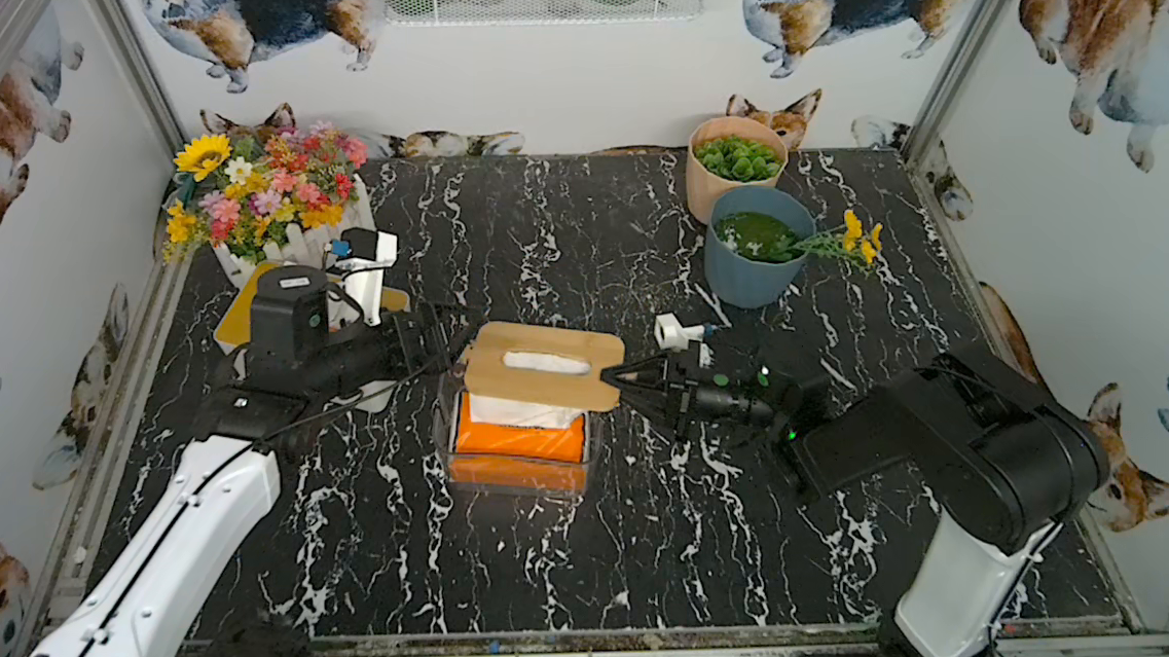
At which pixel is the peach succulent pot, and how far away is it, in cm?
(722, 153), 106.9 cm
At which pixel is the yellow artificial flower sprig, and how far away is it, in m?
(846, 242), 0.933 m
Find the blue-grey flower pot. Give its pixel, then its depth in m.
(752, 253), 1.031 m
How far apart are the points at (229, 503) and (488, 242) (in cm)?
65.5
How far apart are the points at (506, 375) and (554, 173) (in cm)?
45.9
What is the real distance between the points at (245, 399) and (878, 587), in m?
0.69
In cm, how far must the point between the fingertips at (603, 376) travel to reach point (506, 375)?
10.6
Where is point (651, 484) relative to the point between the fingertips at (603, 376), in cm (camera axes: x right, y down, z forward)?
6.2, 13.7, 5.6
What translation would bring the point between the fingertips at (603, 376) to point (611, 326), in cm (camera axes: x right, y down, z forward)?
3.1, -2.9, 19.4
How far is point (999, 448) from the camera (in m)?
0.51
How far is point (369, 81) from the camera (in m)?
1.16
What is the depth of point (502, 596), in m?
0.83
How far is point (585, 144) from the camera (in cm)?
127.7
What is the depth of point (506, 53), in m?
1.13
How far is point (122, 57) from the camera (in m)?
1.06
